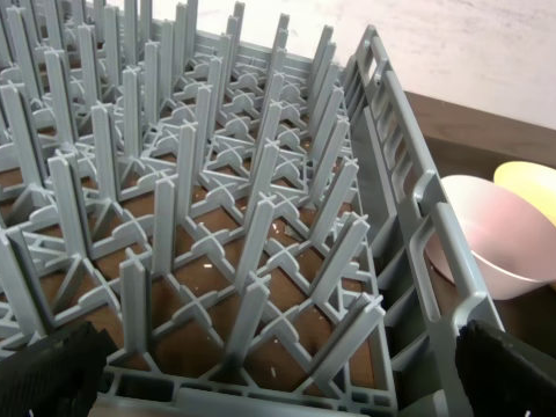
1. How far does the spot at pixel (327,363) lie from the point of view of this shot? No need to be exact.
It's 200 millimeters away.
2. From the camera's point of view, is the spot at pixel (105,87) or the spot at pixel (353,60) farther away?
The spot at pixel (353,60), I'd say.
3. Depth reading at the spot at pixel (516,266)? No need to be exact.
About 330 millimeters from the camera.
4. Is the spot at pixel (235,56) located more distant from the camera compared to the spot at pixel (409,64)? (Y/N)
N
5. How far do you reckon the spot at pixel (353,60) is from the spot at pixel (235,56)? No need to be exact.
approx 146 millimeters
